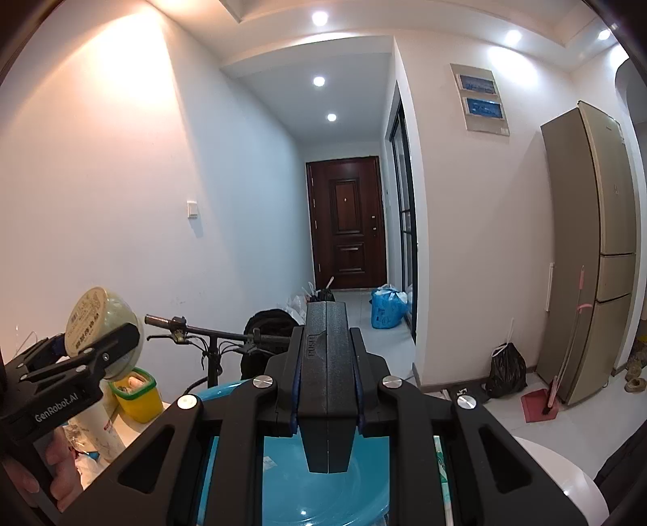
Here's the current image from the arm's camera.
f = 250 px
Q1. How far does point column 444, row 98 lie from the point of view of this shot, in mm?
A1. 1069mm.

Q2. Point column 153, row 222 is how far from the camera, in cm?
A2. 92.4cm.

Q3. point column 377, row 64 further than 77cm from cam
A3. Yes.

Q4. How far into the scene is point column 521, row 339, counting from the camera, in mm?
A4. 1227mm.

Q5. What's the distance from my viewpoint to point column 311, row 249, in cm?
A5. 403.9cm.

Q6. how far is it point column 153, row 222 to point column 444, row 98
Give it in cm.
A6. 168.1cm.

